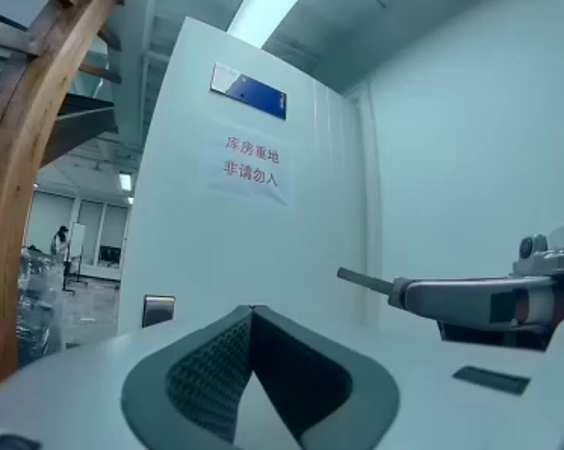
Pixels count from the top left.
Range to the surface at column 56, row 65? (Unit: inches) 13.5 inches.
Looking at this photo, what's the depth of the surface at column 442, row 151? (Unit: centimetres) 73.4 centimetres.
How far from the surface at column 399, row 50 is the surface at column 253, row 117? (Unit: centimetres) 83.2 centimetres.
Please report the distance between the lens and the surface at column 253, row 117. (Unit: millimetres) 670 millimetres.
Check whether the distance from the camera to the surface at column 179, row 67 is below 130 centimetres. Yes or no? Yes.
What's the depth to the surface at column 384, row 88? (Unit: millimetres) 926 millimetres.
